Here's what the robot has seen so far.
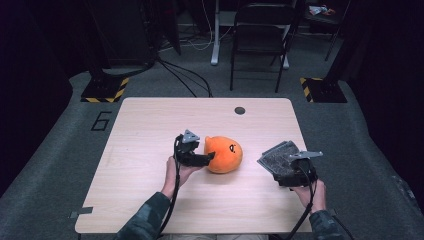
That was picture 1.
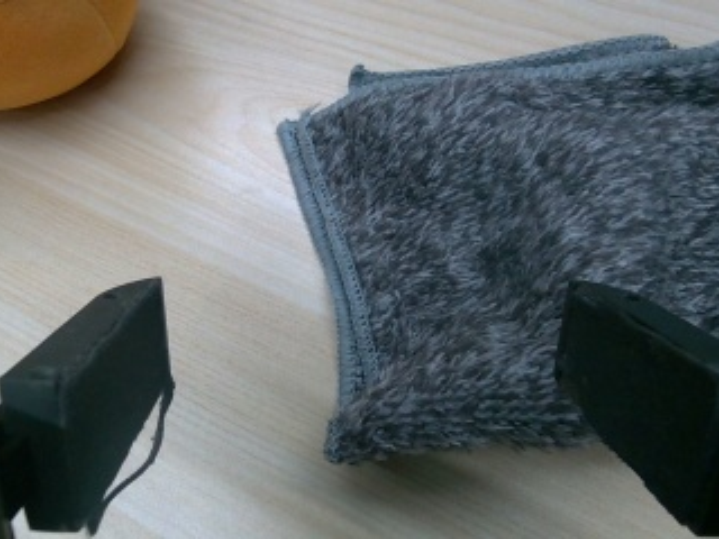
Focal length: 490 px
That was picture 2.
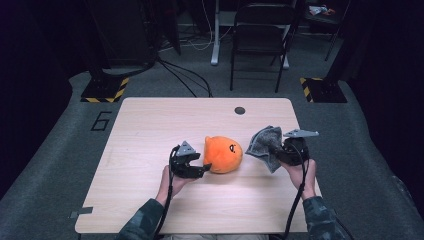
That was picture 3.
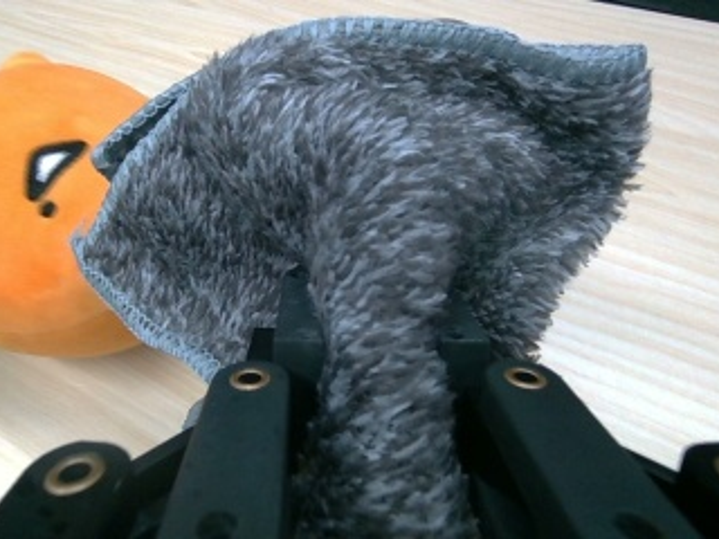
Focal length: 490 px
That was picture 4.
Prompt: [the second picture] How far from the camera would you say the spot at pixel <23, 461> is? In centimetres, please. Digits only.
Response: 5.7

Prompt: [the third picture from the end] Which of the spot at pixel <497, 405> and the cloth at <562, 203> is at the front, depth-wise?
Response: spot at pixel <497, 405>

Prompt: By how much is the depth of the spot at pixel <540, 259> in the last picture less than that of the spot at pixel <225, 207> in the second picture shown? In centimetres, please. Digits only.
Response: 8.1

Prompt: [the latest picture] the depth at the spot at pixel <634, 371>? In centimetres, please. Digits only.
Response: 22.7

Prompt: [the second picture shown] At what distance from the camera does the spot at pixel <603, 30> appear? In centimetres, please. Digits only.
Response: 21.6

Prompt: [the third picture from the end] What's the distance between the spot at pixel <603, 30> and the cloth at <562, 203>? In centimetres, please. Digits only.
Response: 12.1

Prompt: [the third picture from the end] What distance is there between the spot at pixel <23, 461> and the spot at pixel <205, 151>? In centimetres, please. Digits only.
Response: 15.0

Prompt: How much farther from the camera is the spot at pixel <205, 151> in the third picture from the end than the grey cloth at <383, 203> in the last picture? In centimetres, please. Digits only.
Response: 11.0

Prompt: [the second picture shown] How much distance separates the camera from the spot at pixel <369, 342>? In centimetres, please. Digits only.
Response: 15.2

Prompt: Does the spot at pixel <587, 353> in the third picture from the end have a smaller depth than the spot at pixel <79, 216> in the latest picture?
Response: Yes.

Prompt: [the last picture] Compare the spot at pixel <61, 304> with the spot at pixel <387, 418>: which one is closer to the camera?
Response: spot at pixel <387, 418>

